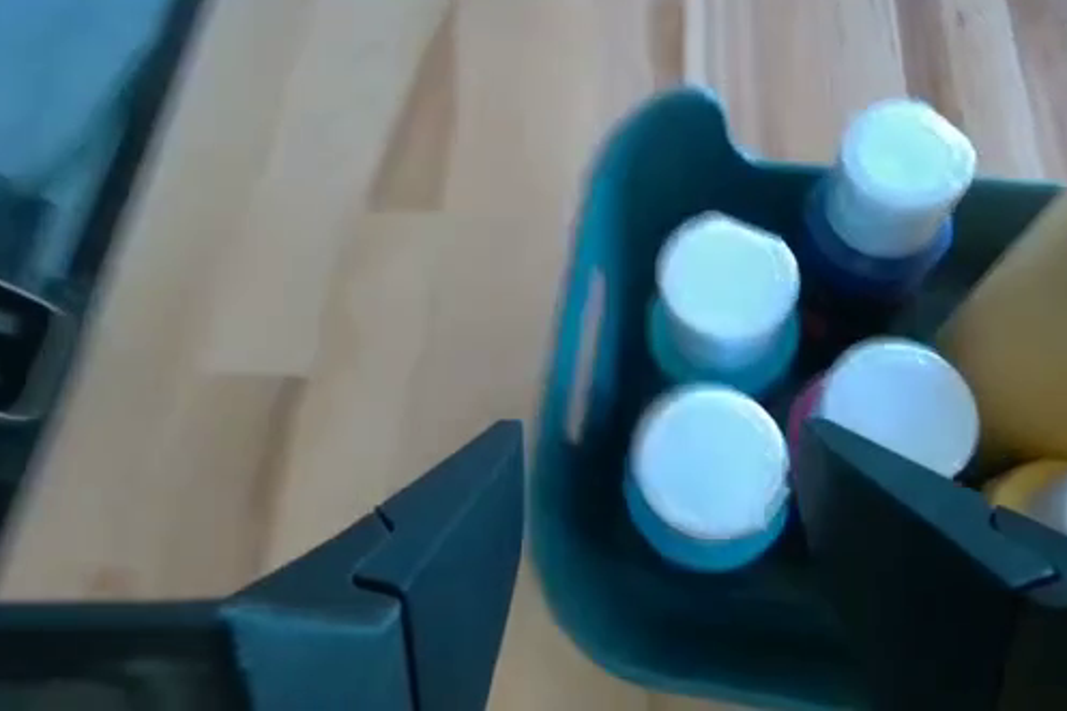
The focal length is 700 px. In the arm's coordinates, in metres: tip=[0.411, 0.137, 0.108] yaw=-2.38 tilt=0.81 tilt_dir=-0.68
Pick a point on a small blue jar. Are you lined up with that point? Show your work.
Small blue jar: pixel (711, 471)
Spot straight below the gripper: (679, 469)
Error right in the picture ≈ 0.005 m
Error up in the picture ≈ -0.001 m
Picture right, in the arm's axes = (cos(yaw), sin(yaw)) = (cos(-2.38), sin(-2.38)) = (-0.724, -0.690)
Picture up, in the arm's axes = (-sin(yaw), cos(yaw)) = (0.690, -0.724)
Move = error right × picture right + error up × picture up = 0.005 × (-0.724, -0.690) + (-0.001) × (0.690, -0.724) = (-0.004, -0.003) m
New position = tip + move = (0.411, 0.137) + (-0.004, -0.003) = (0.407, 0.134) m
Length of the move = √((-0.004)² + (-0.003)²) = 0.005 m
Lined up (within 0.02 m)? 0.005 < 0.02, so yes
